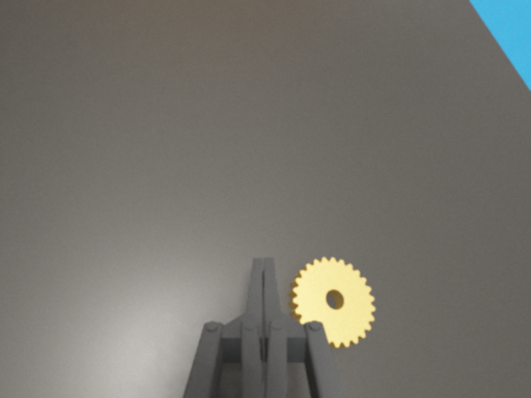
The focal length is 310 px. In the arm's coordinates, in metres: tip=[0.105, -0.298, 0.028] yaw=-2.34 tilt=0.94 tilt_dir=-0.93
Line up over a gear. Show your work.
Gear: at (343, 295)
Spot straight below the gripper: (252, 282)
Error right in the picture ≈ 0.056 m
Error up in the picture ≈ -0.009 m
Picture right, in the arm's axes = (cos(yaw), sin(yaw)) = (cos(-2.34), sin(-2.34)) = (-0.696, -0.718)
Picture up, in the arm's axes = (-sin(yaw), cos(yaw)) = (0.718, -0.696)
Move = error right · picture right + error up · picture up = 0.056 · (-0.696, -0.718) + (-0.009) · (0.718, -0.696) = (-0.045, -0.034) m
Target = tip + move = (0.105, -0.298) + (-0.045, -0.034) = (0.060, -0.332) m
Length of the move = √((-0.045)² + (-0.034)²) = 0.056 m
Lined up before the move (within 0.02 m)? 0.056 ≥ 0.02, so no
